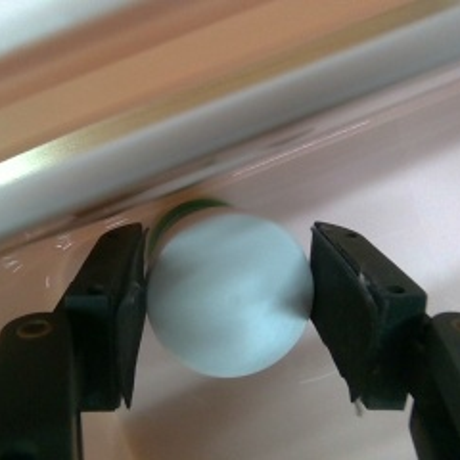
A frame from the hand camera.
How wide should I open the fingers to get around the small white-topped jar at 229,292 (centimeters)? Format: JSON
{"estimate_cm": 3.7}
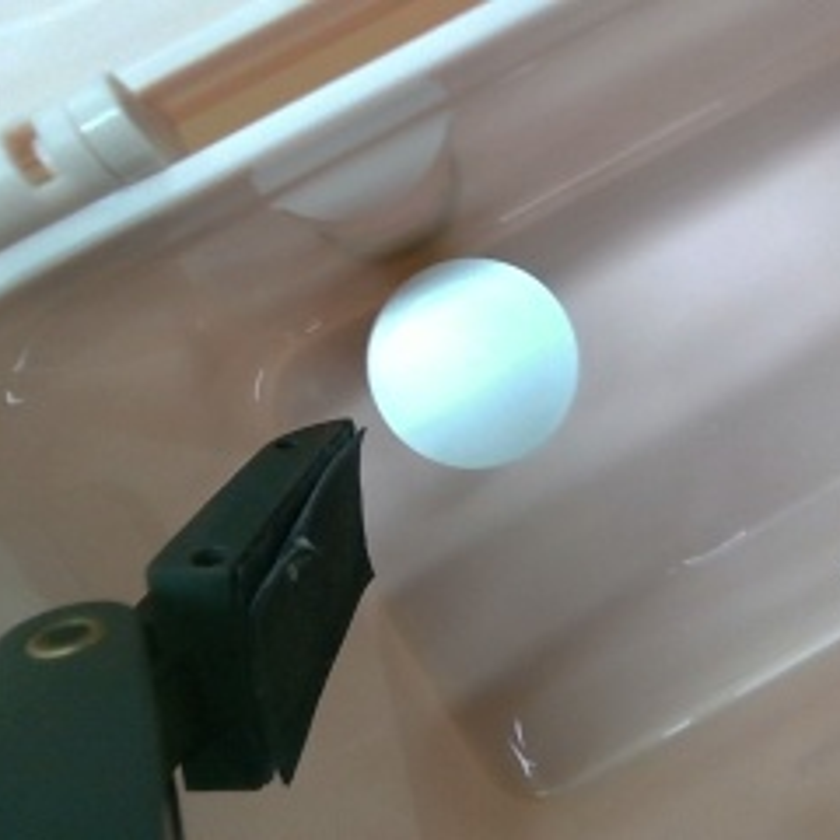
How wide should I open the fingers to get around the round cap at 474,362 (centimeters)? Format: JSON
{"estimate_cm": 4.0}
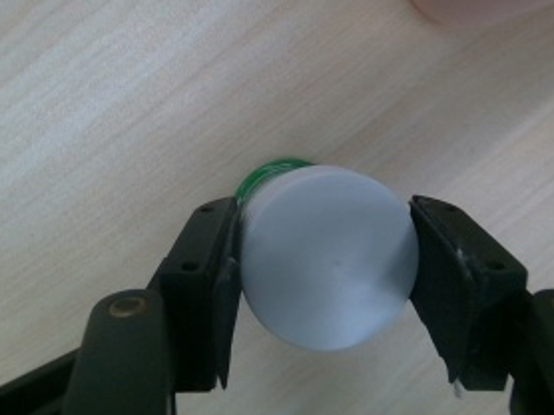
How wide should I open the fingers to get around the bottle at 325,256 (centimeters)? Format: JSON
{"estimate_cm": 3.9}
